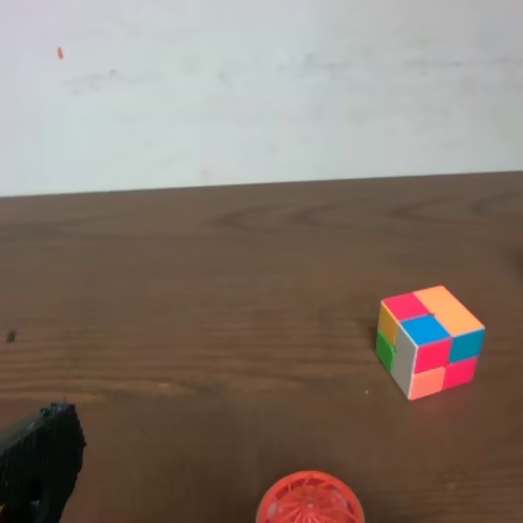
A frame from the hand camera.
Query: If a robot sorting these two by position mixed up its rule and ordered them left-to-right instead of right-to-left, which comes first, the multicoloured cube at <430, 333> or the orange round toy?
Result: the orange round toy
Query: If the multicoloured cube at <430, 333> were slid straight toward the orange round toy, would it move right or left across the image?
Result: left
